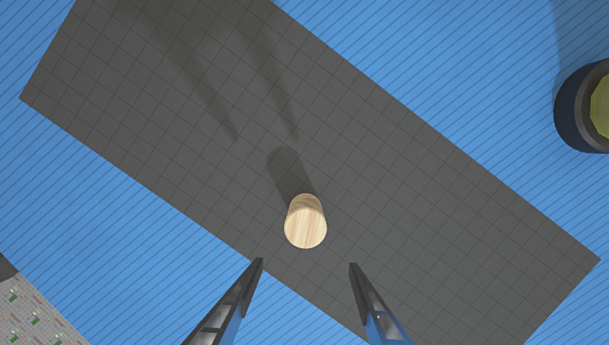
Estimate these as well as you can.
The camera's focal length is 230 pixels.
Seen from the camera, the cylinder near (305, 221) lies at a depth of 0.180 meters.
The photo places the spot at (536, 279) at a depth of 0.246 meters.
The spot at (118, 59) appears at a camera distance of 0.226 meters.
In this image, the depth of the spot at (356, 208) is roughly 0.240 meters.
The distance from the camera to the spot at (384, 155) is 0.234 meters.
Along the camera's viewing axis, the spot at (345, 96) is 0.228 meters out.
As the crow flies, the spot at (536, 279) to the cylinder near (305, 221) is 0.266 meters.
